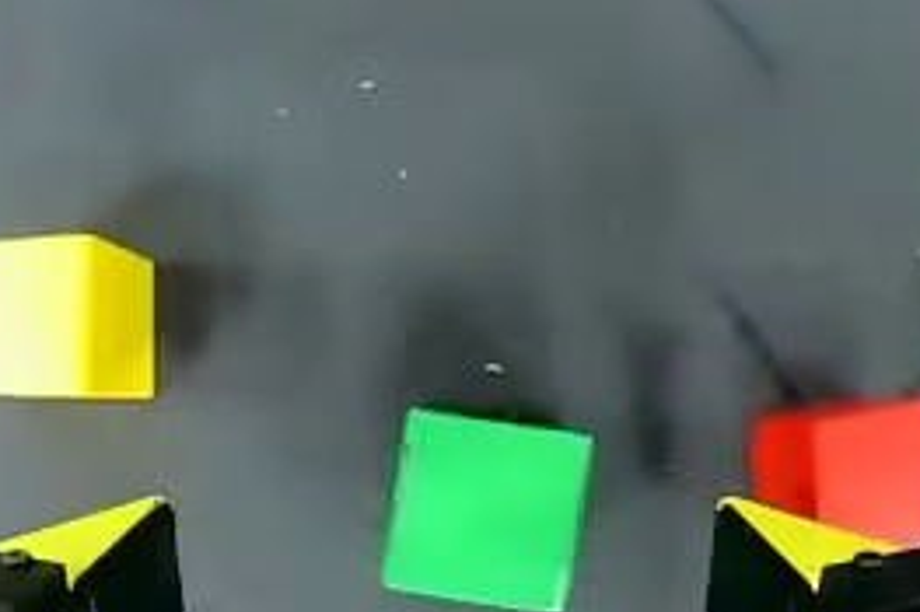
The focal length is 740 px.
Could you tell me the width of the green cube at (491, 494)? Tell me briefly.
I'd put it at 3.0 cm.
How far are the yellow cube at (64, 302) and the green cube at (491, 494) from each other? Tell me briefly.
They're about 8.3 cm apart.
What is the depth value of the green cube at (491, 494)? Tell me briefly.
The depth is 11.3 cm.
